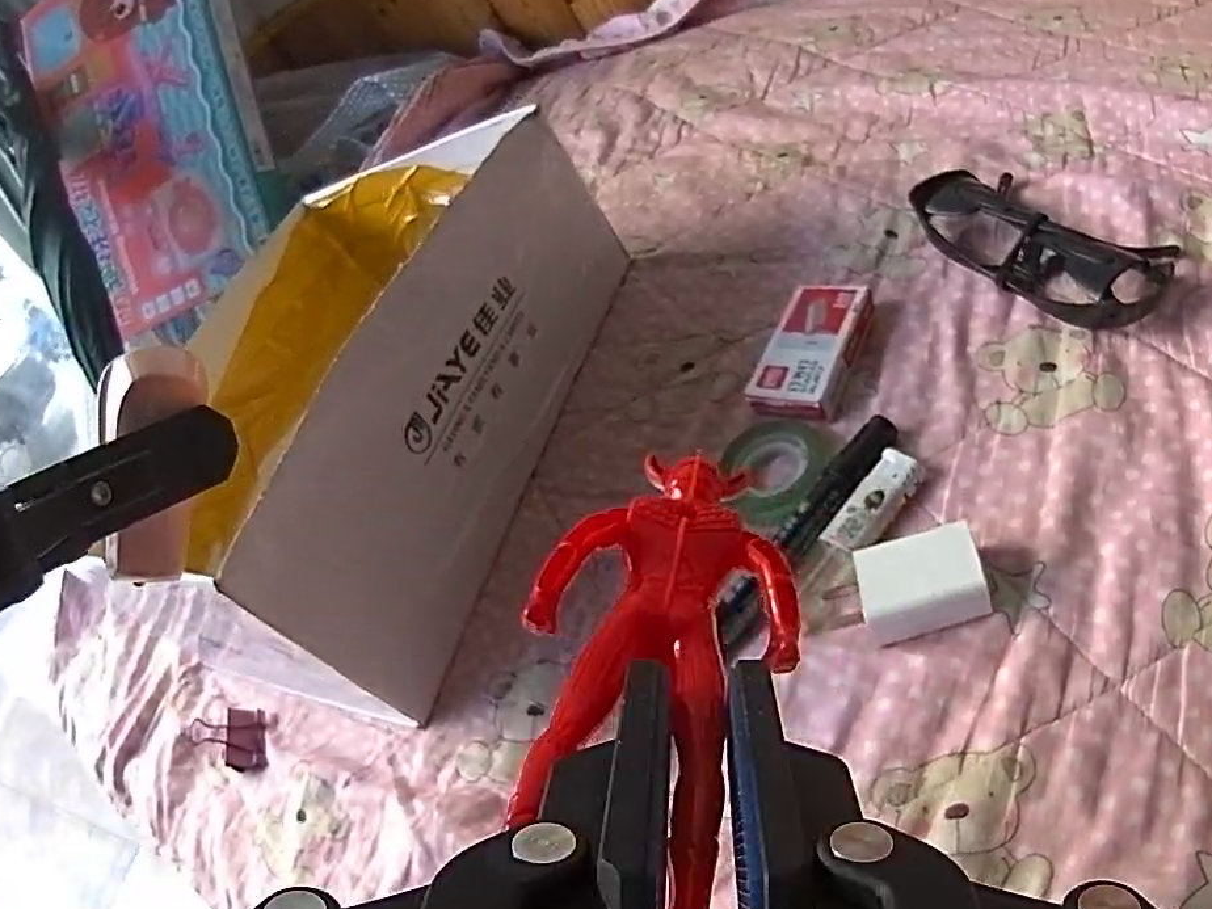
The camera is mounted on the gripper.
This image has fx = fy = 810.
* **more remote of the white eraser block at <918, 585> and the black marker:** The black marker.
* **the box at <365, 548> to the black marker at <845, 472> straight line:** 194 millimetres.
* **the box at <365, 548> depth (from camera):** 307 millimetres.
